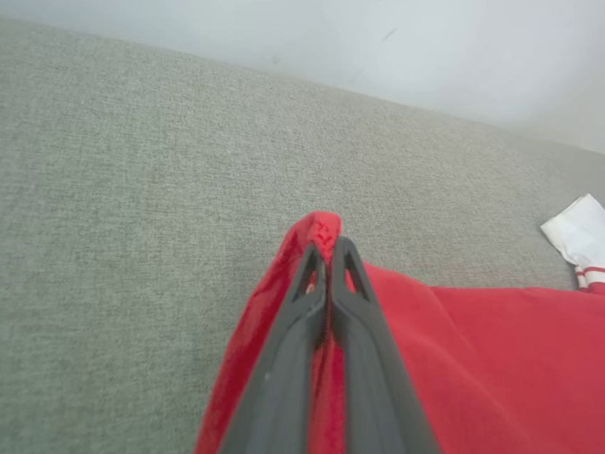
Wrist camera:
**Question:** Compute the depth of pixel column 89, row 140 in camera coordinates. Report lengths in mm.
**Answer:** Roughly 166 millimeters.

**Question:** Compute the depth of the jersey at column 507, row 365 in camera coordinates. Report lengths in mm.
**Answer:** Roughly 162 millimeters.

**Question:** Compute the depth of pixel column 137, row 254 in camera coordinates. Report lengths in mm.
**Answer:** Roughly 138 millimeters.

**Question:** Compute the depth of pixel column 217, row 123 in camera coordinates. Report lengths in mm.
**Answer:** Roughly 206 millimeters.

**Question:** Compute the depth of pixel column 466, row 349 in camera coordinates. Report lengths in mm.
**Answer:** Roughly 159 millimeters.

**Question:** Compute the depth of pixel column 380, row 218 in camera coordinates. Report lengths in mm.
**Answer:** Roughly 202 millimeters.

